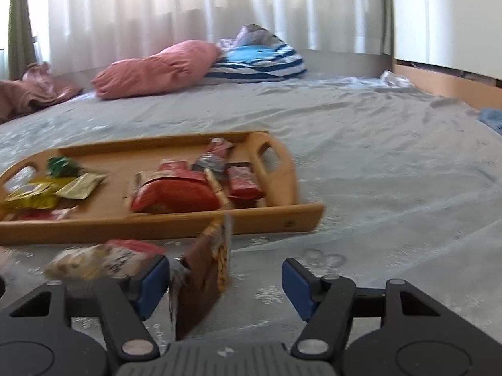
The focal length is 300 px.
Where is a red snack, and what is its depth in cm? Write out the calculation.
Location: (168, 190)
Edge pixels: (133, 192), (212, 190)
Size in pixels = sqrt((212 - 133)^2 + (192 - 190)^2) = 79 px
Real size ≈ 7.0 cm
Distance = focal length * real size / size in pixels = 300 * 7.0 / 79 = 26.6 cm
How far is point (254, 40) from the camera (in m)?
1.300
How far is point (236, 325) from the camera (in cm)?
16.5
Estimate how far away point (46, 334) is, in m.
0.054
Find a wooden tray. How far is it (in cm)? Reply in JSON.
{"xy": [135, 151], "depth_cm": 44.3}
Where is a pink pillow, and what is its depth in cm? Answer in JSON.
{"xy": [182, 65], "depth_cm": 109.2}
